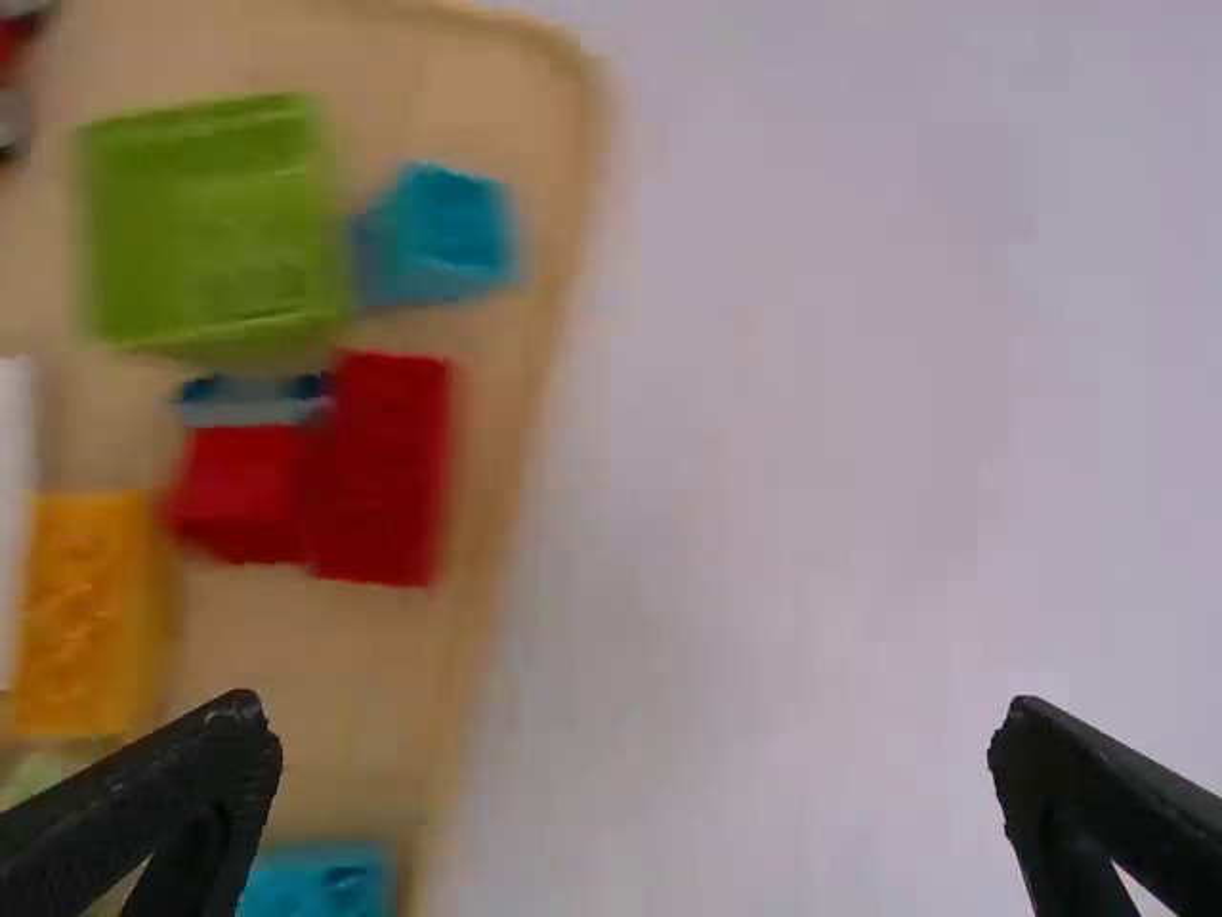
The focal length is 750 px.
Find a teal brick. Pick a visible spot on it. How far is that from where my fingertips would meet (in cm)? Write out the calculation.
Where the fingertips would meet: pixel (631, 736), depth ≈ 9.5 cm
Teal brick: pixel (436, 234), depth ≈ 21.4 cm
Forward = object depth - fingertip depth = 21.4 - 9.5 = 11.9 cm
Right of the fingertips ≈ -5.5 cm
Down from the fingertips ≈ -10.1 cm
Straight-line distance = √(forward² + right² + down²) = √(11.9² + (-5.5)² + (-10.1)²) = 16.5 cm
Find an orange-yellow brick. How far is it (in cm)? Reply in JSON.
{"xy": [86, 612], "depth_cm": 20.4}
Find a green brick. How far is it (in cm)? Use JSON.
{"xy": [212, 218], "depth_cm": 21.7}
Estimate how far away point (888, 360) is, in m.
0.233
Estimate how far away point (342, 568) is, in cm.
20.4
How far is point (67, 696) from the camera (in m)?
0.199
